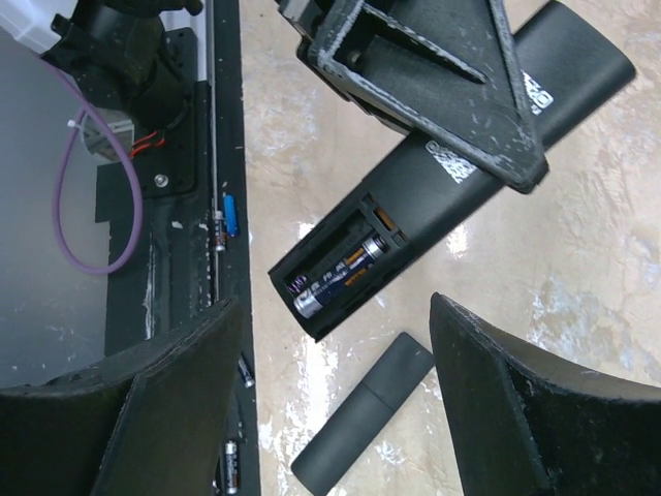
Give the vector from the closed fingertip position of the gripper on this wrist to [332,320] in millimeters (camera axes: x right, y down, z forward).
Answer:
(-1, 10, 21)

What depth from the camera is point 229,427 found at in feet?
1.21

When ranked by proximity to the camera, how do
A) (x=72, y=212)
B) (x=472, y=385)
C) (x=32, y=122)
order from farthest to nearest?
(x=32, y=122) → (x=72, y=212) → (x=472, y=385)

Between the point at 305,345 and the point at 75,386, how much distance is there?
1.009 ft

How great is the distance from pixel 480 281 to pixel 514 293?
0.03m

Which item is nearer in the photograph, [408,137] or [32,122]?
[408,137]

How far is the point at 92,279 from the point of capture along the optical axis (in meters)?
0.41

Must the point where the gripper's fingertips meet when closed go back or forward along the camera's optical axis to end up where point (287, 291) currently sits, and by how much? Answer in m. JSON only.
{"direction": "forward", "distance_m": 0.026}

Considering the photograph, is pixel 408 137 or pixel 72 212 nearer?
pixel 408 137

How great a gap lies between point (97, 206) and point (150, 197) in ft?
0.21

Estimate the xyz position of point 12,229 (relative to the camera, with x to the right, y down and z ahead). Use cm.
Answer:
(-36.0, -2.7, 44.3)

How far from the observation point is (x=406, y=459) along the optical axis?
0.33 metres

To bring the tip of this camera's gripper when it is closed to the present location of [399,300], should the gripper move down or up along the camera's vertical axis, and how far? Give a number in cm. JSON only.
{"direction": "down", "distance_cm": 2.3}

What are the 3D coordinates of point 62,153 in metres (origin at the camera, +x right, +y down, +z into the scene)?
(-0.312, -0.114, 0.453)

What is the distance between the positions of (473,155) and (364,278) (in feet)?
0.20

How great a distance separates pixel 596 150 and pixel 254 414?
0.39 metres

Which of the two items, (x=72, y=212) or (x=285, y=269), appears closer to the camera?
(x=285, y=269)

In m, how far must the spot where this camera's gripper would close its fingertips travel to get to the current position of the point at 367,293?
0.02

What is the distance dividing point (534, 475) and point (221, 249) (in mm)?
369

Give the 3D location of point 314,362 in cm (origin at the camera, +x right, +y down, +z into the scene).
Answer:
(-2.2, 9.6, 36.1)

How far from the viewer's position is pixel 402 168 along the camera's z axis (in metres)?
0.15

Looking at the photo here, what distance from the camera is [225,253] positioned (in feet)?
1.32

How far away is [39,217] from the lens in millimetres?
440

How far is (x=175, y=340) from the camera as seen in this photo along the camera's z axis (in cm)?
9.8

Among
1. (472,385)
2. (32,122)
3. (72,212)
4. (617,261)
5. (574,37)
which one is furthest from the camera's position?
(32,122)

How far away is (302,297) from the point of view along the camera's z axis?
0.17 m

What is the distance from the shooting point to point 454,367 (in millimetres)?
114
